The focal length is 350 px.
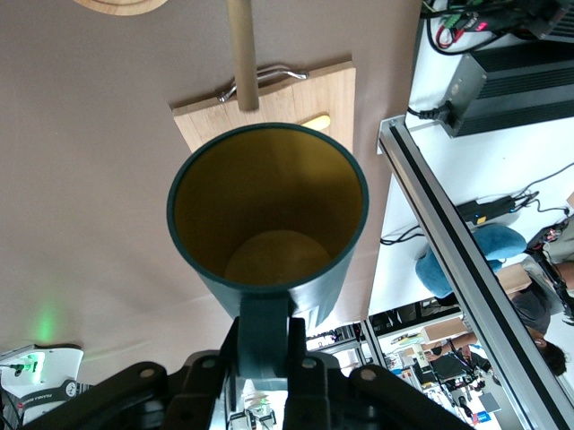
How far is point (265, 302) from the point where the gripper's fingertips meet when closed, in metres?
0.053

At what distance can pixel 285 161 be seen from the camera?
0.162m

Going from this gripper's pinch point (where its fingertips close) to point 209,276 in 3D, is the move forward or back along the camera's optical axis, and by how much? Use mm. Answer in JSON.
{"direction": "back", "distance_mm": 44}

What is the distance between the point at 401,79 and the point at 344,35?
0.123 metres

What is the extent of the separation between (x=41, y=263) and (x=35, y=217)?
0.496 ft

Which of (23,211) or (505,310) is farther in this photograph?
(23,211)

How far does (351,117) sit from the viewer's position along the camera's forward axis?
51.0 cm

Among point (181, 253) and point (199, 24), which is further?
point (199, 24)

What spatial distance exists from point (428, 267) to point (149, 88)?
957mm

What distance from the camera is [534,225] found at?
3.813 feet

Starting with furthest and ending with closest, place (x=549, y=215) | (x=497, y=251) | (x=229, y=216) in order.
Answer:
(x=549, y=215), (x=497, y=251), (x=229, y=216)

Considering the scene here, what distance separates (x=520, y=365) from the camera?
36.2 cm

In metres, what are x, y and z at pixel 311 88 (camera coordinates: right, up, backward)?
(0.028, 0.169, -0.449)

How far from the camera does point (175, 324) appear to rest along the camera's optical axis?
108.6cm

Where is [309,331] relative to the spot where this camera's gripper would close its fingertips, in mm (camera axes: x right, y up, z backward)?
(21, 2, -19)

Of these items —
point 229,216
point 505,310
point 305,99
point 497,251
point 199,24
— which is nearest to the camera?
point 229,216

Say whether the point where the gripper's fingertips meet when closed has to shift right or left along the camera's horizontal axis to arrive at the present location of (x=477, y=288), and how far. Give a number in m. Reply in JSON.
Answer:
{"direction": "right", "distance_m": 0.234}

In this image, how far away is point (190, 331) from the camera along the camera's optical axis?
1.171 metres

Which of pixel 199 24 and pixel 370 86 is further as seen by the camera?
pixel 370 86

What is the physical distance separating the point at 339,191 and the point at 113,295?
818 mm

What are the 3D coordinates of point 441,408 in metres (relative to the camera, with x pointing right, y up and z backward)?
(0.042, -0.052, -0.094)

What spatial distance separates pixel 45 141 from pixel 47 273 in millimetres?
362

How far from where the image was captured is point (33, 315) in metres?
0.803

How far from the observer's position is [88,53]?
0.361 meters

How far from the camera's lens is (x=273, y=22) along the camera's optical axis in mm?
383

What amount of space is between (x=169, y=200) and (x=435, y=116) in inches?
20.36

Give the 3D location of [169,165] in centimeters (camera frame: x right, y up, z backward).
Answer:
(-18.0, 8.1, -52.2)
